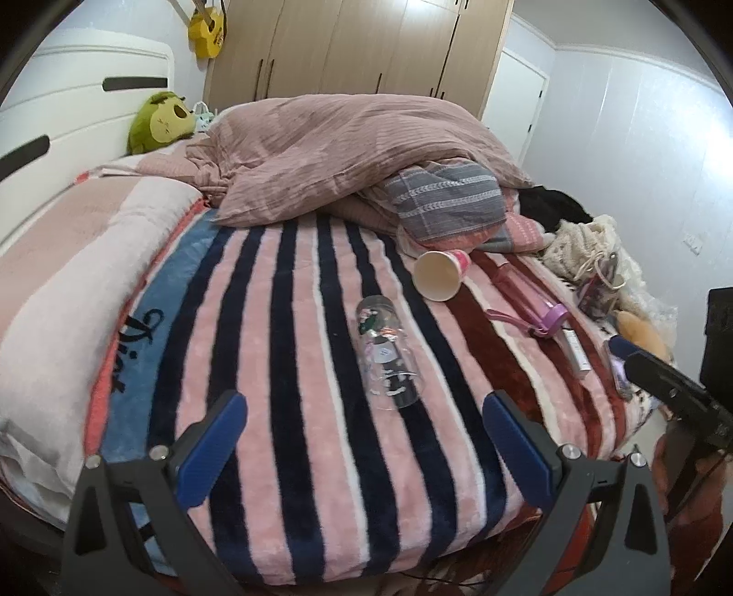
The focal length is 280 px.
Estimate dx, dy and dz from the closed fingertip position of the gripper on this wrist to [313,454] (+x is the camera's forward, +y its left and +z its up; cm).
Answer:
(10.3, 4.8, -9.9)

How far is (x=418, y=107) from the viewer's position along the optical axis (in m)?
0.59

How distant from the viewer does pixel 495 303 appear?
49.2 centimetres

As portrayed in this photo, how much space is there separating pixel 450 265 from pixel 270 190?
388 mm

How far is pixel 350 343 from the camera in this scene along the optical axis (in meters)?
0.35

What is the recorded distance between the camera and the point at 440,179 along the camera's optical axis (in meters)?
0.52

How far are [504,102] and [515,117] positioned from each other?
0.750 ft

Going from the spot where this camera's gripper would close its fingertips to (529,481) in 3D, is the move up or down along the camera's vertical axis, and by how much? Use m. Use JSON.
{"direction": "down", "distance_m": 0.018}

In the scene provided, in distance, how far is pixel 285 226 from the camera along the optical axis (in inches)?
22.54

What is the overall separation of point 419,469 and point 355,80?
7.302 ft

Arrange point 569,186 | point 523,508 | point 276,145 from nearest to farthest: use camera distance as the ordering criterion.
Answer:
point 523,508
point 276,145
point 569,186

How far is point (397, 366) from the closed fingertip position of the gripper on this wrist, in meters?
0.17

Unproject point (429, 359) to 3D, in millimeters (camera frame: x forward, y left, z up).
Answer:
(358, -85, -65)

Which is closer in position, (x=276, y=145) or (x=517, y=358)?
(x=517, y=358)

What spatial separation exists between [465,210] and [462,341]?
0.931 ft

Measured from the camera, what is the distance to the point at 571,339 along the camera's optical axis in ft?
1.42

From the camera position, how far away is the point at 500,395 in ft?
0.33

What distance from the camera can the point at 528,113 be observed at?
2.22 m

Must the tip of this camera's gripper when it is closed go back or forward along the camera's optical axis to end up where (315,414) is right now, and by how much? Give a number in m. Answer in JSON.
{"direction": "forward", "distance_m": 0.135}

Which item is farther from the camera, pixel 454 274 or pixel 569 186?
pixel 569 186

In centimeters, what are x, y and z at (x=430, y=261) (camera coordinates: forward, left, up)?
(43.7, -10.4, 7.9)

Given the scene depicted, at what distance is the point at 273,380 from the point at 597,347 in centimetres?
63.4

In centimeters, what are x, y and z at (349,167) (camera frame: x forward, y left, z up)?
(54.3, 3.3, 30.4)

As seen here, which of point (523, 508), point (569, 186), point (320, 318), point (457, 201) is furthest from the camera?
point (569, 186)

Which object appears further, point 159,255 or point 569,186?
point 569,186

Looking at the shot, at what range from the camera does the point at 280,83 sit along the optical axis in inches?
56.67

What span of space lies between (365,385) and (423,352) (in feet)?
0.33
